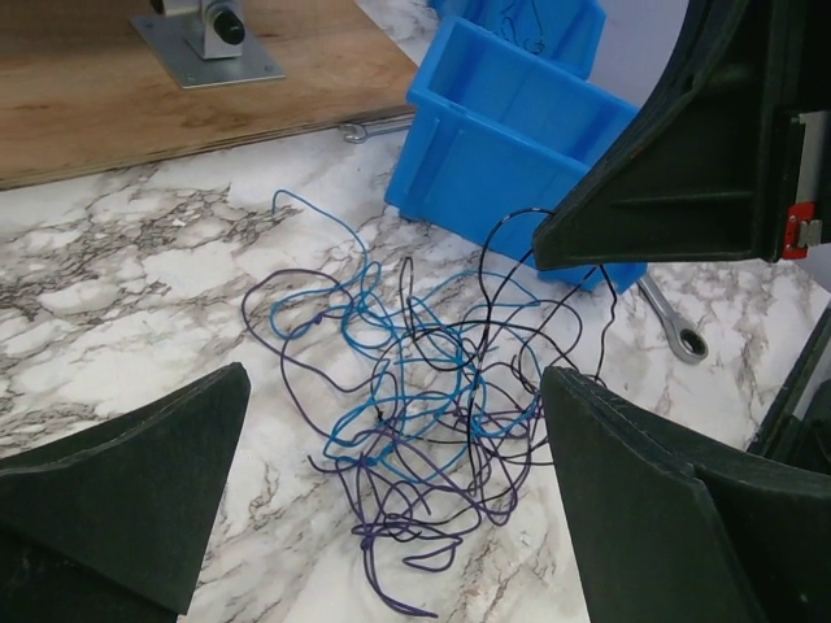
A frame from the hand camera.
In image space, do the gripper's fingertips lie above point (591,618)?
yes
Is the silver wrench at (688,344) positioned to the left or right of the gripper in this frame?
right
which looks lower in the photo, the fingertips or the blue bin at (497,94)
the fingertips
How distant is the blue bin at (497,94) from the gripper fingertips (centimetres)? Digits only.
41.1
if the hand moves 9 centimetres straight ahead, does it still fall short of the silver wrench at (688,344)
yes
